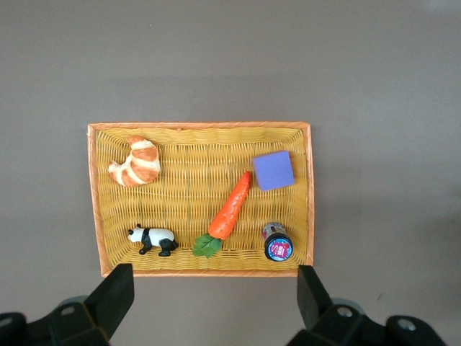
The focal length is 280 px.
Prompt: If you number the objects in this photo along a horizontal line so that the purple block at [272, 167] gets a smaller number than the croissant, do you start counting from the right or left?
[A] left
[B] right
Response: B

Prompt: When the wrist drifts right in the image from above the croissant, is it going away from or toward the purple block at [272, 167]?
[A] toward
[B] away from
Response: A

